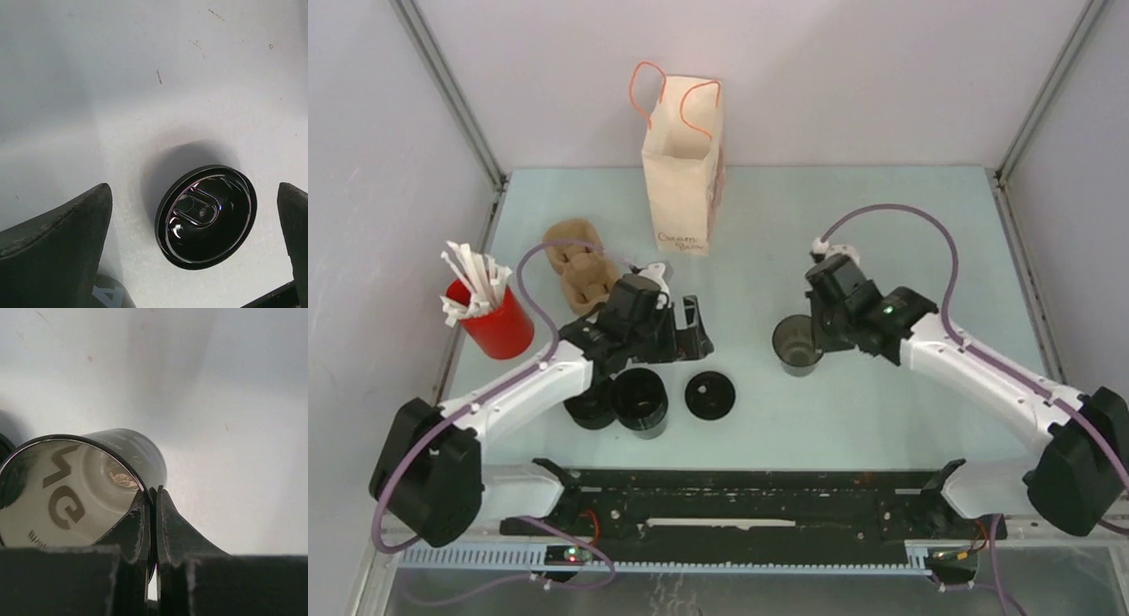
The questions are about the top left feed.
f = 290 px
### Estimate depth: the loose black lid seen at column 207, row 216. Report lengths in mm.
approx. 244mm

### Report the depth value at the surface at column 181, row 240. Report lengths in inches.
approx. 9.3in

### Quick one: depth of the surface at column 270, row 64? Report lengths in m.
approx. 0.242m

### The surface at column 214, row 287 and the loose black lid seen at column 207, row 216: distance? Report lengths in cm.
approx. 8.0cm

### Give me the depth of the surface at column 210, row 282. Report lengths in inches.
approx. 10.6in

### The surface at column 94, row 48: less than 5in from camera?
no

